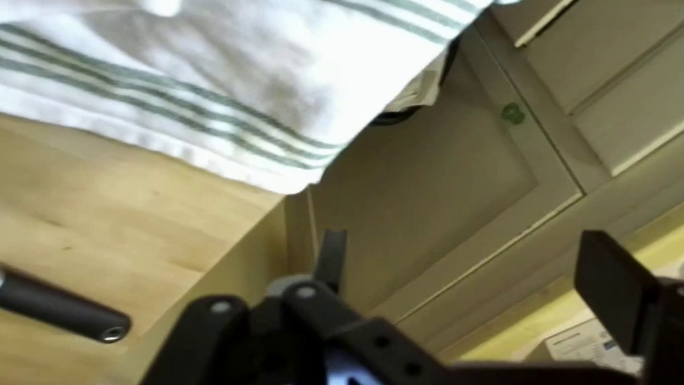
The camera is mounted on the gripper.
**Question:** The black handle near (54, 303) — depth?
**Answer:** About 407 mm.

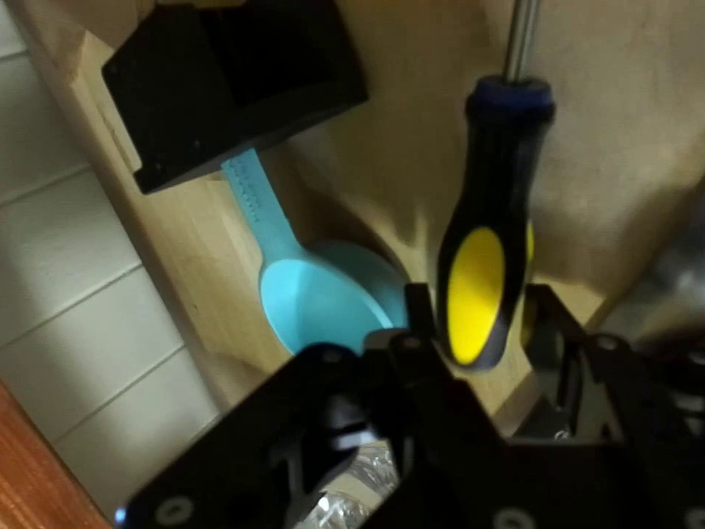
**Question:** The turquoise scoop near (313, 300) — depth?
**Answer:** About 230 mm.

